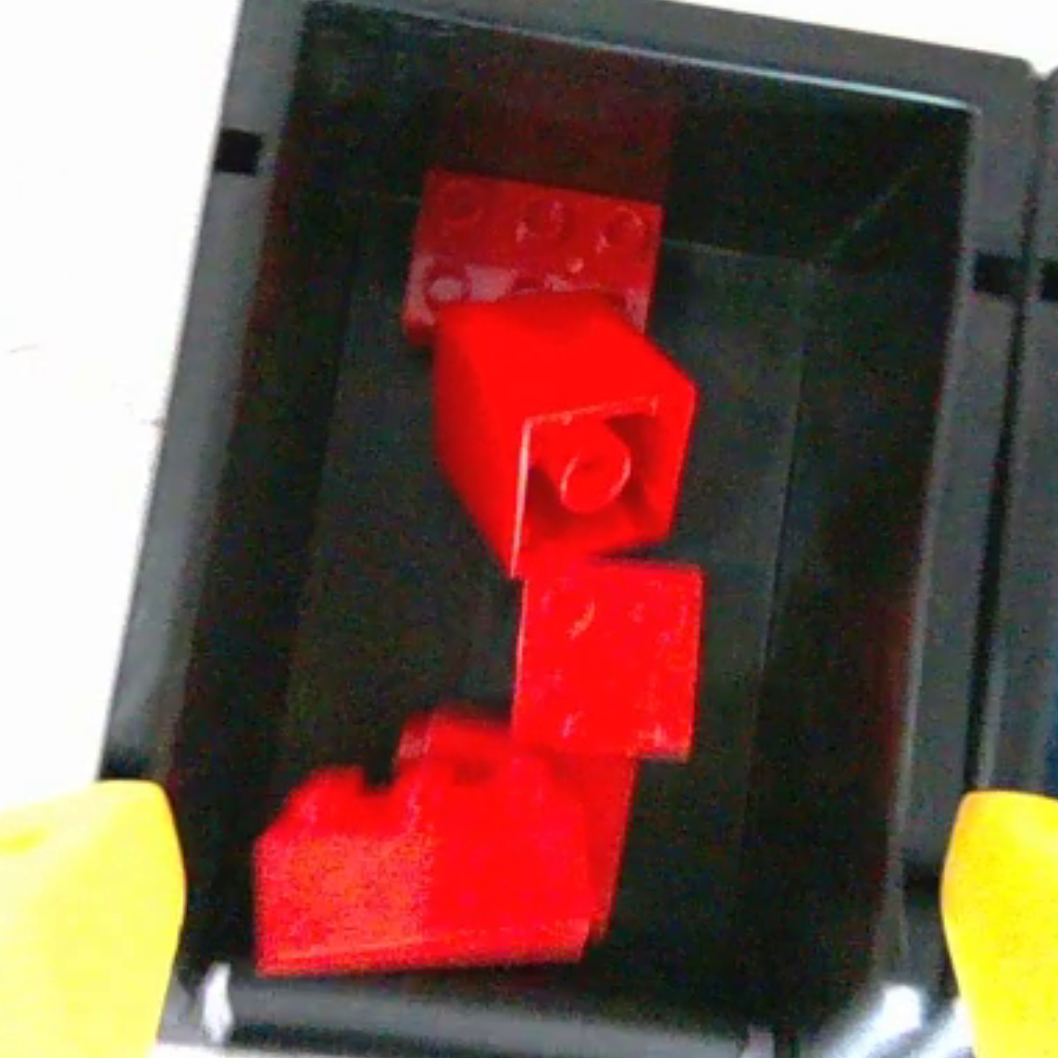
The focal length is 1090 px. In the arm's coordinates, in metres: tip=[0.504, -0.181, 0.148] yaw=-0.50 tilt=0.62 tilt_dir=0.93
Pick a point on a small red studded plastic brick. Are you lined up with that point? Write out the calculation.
Small red studded plastic brick: pixel (465, 737)
Going straight down, the gripper lands at: (511, 733)
Gap right in the image ≈ -0.008 m
Gap up in the image ≈ -0.001 m
Image right, in the arm's axes = (cos(yaw), sin(yaw)) = (cos(-0.50), sin(-0.50)) = (0.878, -0.479)
Image up, in the arm's axes = (-sin(yaw), cos(yaw)) = (0.479, 0.878)
Move = gap right × image right + gap up × image up = -0.008 × (0.878, -0.479) + (-0.001) × (0.479, 0.878) = (-0.008, 0.003) m
New position = tip + move = (0.504, -0.181) + (-0.008, 0.003) = (0.496, -0.178) m
Length of the move = √((-0.008)² + 0.003²) = 0.009 m
Lined up (within 0.02 m)? 0.009 < 0.02, so yes
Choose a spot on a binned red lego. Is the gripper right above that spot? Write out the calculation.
Binned red lego: pixel (490, 237)
Going straight down, the gripper lands at: (511, 733)
Gap right in the image ≈ -0.005 m
Gap up in the image ≈ 0.094 m
Image right, in the arm's axes = (cos(yaw), sin(yaw)) = (cos(-0.50), sin(-0.50)) = (0.878, -0.479)
Image up, in the arm's axes = (-sin(yaw), cos(yaw)) = (0.479, 0.878)
Move = gap right × image right + gap up × image up = -0.005 × (0.878, -0.479) + 0.094 × (0.479, 0.878) = (0.041, 0.085) m
New position = tip + move = (0.504, -0.181) + (0.041, 0.085) = (0.545, -0.096) m
Length of the move = √(0.041² + 0.085²) = 0.094 m
Lined up (within 0.02 m)? 0.094 ≥ 0.02, so no
